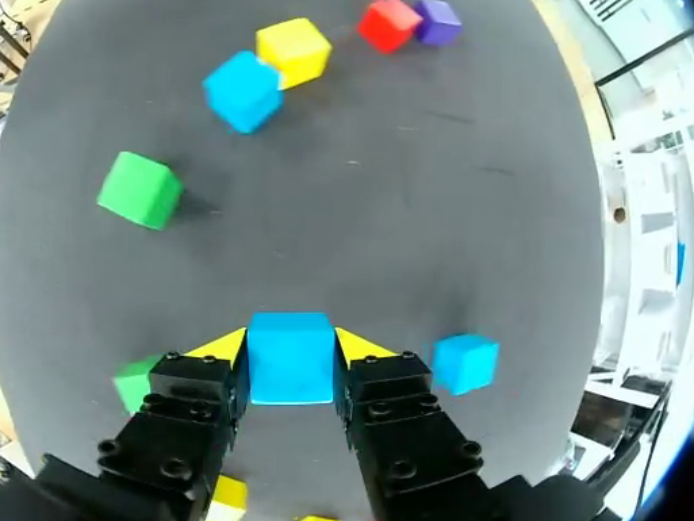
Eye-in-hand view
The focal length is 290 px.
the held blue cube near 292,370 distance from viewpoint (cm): 9.4
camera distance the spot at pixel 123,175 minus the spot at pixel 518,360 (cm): -11.1
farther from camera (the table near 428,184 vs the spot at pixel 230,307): table near 428,184
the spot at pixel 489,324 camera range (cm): 19.6
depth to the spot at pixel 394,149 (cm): 17.0
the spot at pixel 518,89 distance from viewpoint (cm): 21.2
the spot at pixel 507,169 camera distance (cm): 20.1
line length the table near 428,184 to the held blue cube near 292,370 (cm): 14.0
